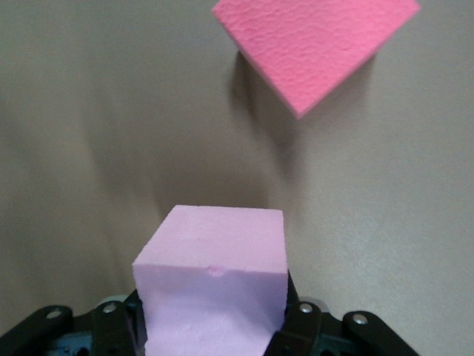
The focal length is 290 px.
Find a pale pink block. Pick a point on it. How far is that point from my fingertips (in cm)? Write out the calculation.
Where the fingertips would meet: at (221, 289), depth ≈ 16.4 cm
Pale pink block: at (211, 271), depth ≈ 11.5 cm
Forward = object depth - fingertip depth = 11.5 - 16.4 = -4.9 cm
Right of the fingertips ≈ -0.1 cm
Down from the fingertips ≈ -2.6 cm
Straight-line distance = sqrt(forward^2 + right^2 + down^2) = sqrt((-4.9)^2 + (-0.1)^2 + (-2.6)^2) = 5.5 cm
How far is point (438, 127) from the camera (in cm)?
16.7
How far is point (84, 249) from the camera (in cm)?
22.2
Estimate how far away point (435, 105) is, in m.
0.166
